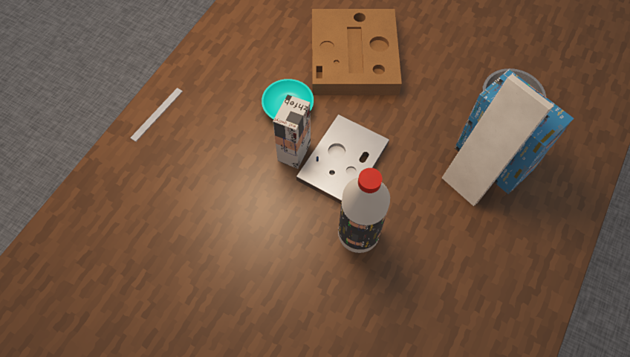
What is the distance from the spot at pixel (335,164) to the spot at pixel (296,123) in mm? 126
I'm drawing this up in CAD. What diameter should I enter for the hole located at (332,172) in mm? 10
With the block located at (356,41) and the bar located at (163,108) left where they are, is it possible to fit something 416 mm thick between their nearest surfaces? no
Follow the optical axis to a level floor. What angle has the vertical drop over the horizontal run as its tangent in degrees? 64
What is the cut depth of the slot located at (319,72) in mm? 18
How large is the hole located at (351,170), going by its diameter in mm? 17
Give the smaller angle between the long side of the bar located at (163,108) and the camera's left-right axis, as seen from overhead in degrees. 57
